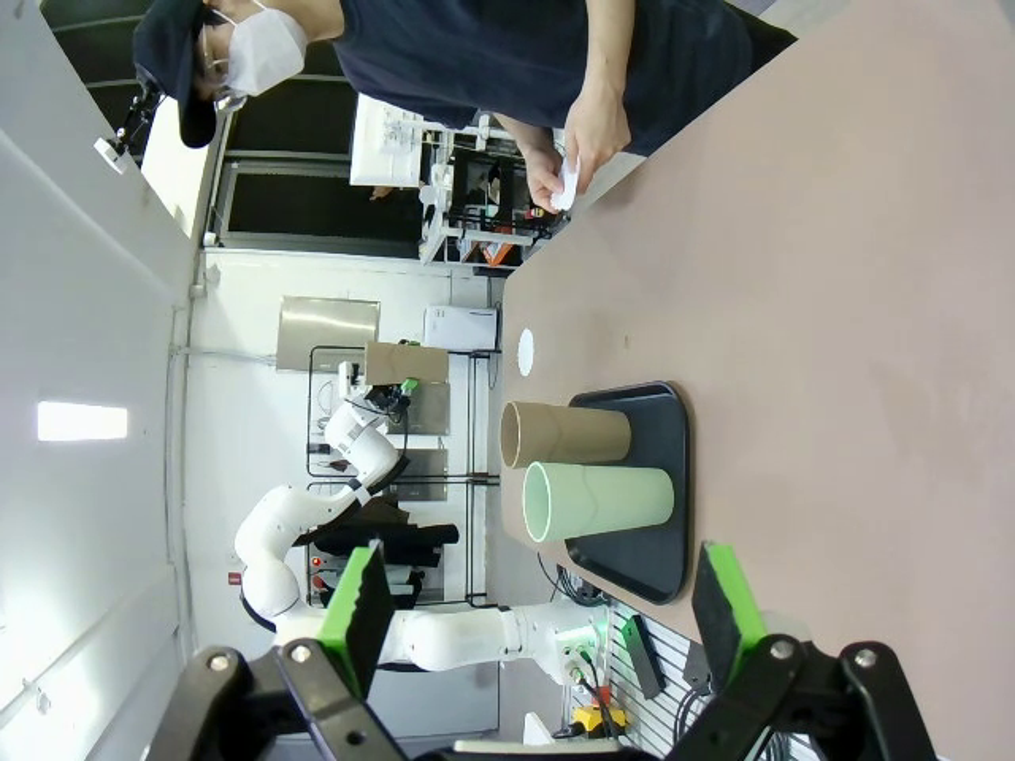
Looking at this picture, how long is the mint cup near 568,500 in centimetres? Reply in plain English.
close to 17.2 centimeters
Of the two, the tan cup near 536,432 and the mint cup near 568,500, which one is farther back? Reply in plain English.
I'd go with the tan cup.
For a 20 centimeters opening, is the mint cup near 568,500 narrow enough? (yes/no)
Yes
